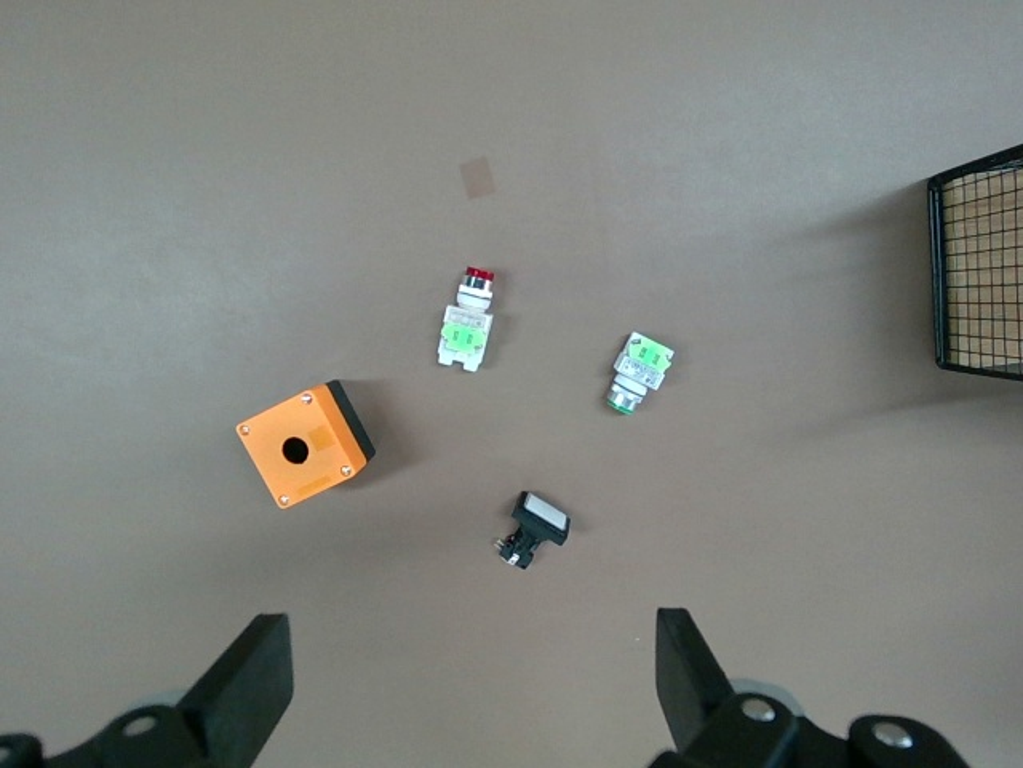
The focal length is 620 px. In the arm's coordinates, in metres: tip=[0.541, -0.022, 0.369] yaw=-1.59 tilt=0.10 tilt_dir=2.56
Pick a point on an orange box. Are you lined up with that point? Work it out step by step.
Orange box: pixel (307, 444)
Where the gripper would land: (527, 388)
Offset right in the picture ≈ -0.171 m
Offset up in the picture ≈ -0.033 m
Picture right, in the arm's axes = (cos(yaw), sin(yaw)) = (cos(-1.59), sin(-1.59)) = (-0.019, -1.000)
Picture up, in the arm's axes = (-sin(yaw), cos(yaw)) = (1.000, -0.019)
Move = offset right * picture right + offset up * picture up = -0.171 * (-0.019, -1.000) + (-0.033) * (1.000, -0.019) = (-0.030, 0.172) m
New position = tip + move = (0.541, -0.022) + (-0.030, 0.172) = (0.511, 0.150) m
Length of the move = sqrt((-0.030)^2 + 0.172^2) = 0.175 m
Lined up (within 0.02 m)? 0.175 >= 0.02, so no
